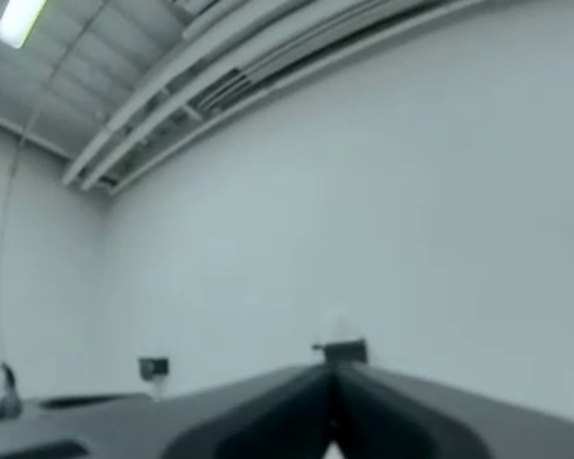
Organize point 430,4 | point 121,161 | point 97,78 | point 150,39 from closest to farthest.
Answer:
point 430,4
point 150,39
point 97,78
point 121,161

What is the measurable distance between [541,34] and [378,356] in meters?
1.615

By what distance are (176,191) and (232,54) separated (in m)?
0.991

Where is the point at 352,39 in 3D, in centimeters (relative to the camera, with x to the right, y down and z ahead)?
(33.3, -105.4, 133.5)

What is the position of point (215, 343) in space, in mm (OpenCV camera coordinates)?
(-352, 545, 1295)

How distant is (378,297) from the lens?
0.930 metres

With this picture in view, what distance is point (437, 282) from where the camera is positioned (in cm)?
82.9

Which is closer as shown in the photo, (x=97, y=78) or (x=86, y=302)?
(x=97, y=78)

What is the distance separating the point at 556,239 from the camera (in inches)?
25.14

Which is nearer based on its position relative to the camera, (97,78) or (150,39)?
(150,39)

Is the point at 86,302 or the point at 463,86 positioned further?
the point at 86,302

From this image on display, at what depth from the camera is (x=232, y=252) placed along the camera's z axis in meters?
1.414

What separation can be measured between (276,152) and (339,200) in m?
0.513

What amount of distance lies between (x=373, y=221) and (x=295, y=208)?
0.382 m

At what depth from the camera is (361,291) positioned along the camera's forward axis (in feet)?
3.190

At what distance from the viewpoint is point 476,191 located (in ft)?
2.747

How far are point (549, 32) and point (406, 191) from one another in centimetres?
110.8

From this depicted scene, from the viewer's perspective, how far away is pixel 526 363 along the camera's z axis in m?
0.594

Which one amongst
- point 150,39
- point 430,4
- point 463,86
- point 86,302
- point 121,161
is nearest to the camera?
point 463,86

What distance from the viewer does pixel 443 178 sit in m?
0.923

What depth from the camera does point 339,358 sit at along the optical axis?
3.050 ft

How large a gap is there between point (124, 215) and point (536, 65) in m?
2.982

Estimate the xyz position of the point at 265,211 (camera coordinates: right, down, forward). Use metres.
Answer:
(-0.105, -0.086, 1.370)
